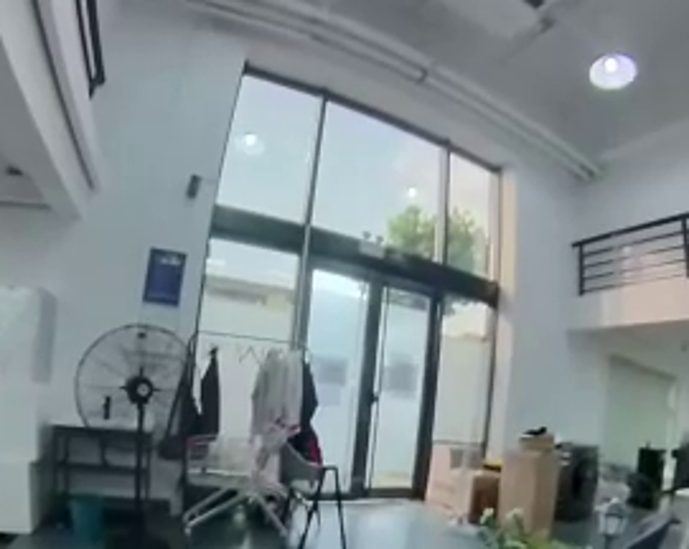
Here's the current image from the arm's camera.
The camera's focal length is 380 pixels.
> Please report the distance between the lens and the fan near (130, 379). Use metres.
That's 2.19 m.
> Measure how much further back the point at (621, 468) is relative to the point at (143, 171). Use metres.
That's about 1.38 m.
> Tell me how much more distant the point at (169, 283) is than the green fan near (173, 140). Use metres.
I don't see a green fan.
